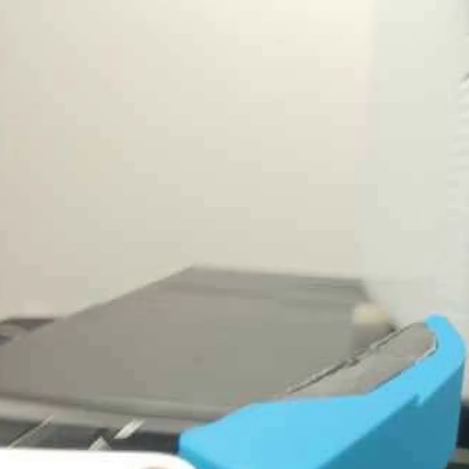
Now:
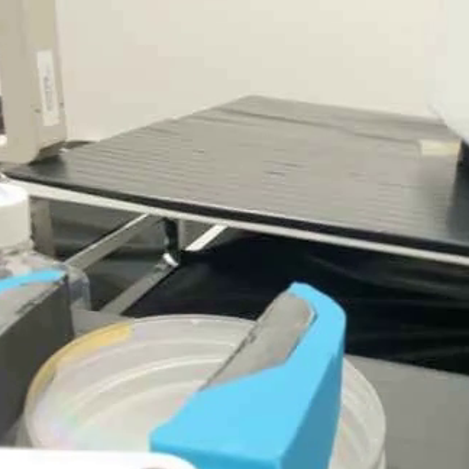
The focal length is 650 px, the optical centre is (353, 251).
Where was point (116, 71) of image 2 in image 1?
[61, 247]
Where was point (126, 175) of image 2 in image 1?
[42, 373]
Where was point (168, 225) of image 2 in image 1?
hidden
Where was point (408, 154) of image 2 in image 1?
[341, 322]
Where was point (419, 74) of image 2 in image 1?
[358, 235]
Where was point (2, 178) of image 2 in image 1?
out of view
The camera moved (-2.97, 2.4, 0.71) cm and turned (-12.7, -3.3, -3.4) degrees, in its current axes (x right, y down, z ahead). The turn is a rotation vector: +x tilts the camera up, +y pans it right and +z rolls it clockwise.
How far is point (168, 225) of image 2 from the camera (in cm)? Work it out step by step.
Match in image 1: hidden, so can't triangulate
Estimated depth ≈ 76.2 cm
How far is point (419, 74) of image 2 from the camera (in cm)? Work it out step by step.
Match in image 1: (358, 235)
Lens distortion: small
Without the rotation = (358, 235) rotated by (12.7, 3.3, 3.4) degrees = (402, 89)
Parallax in x = 402 - 419 = -17 px
Pixels from centre = 402 - 353 = 49 px
Depth = (focal length * move right - pixels from centre * move ahead) / parallax = (650 * (-2.97) - 49 * 0.71) / (-17) = (-1930.5 - 34.79) / (-17) = -1965.29 / (-17) = 115.6 cm
